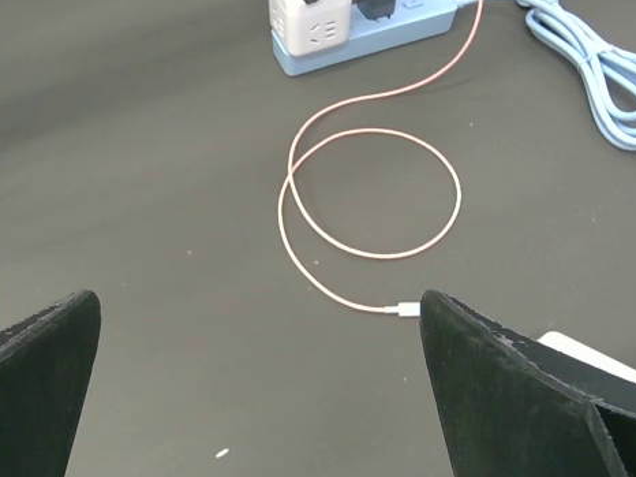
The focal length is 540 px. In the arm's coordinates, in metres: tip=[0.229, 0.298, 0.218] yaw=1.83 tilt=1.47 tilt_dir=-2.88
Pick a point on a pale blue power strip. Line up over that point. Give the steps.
Pale blue power strip: at (426, 11)
Going straight down, the gripper lands at: (265, 456)
Error right in the image: about 0.145 m
Error up in the image: about 0.374 m
Image right, in the arm's axes = (cos(yaw), sin(yaw)) = (cos(1.83), sin(1.83)) = (-0.256, 0.967)
Image up, in the arm's axes = (-sin(yaw), cos(yaw)) = (-0.967, -0.256)
Move = error right * image right + error up * image up = 0.145 * (-0.256, 0.967) + 0.374 * (-0.967, -0.256) = (-0.399, 0.044) m
New position = tip + move = (0.229, 0.298) + (-0.399, 0.044) = (-0.170, 0.342) m
Distance to move = sqrt((-0.399)^2 + 0.044^2) = 0.401 m
Already lined up (within 0.02 m)? 0.401 >= 0.02, so no
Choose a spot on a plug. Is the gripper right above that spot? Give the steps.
Plug: at (307, 28)
Going straight down, the gripper lands at: (265, 456)
Error right in the image: about 0.032 m
Error up in the image: about 0.315 m
Image right, in the arm's axes = (cos(yaw), sin(yaw)) = (cos(1.83), sin(1.83)) = (-0.256, 0.967)
Image up, in the arm's axes = (-sin(yaw), cos(yaw)) = (-0.967, -0.256)
Move = error right * image right + error up * image up = 0.032 * (-0.256, 0.967) + 0.315 * (-0.967, -0.256) = (-0.313, -0.050) m
New position = tip + move = (0.229, 0.298) + (-0.313, -0.050) = (-0.084, 0.248) m
Distance to move = sqrt((-0.313)^2 + (-0.050)^2) = 0.317 m
Lined up (within 0.02 m)? 0.317 >= 0.02, so no
